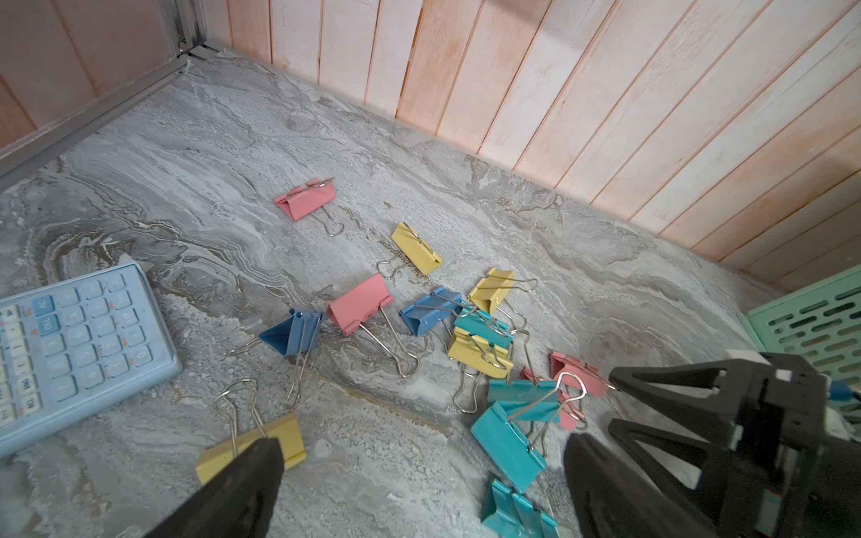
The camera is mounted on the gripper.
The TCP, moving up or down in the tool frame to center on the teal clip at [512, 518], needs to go 12.2 cm down.
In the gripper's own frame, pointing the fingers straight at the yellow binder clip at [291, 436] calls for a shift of 7.6 cm left and 6.8 cm down.
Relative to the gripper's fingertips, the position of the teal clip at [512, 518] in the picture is lower.
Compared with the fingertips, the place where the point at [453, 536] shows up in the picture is lower.
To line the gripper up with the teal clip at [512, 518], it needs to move 5.6 cm right.
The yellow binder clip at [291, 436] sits 11.5 cm from the gripper's fingertips.
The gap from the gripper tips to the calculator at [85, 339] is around 20.2 cm.
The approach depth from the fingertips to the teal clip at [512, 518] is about 4.0 cm.
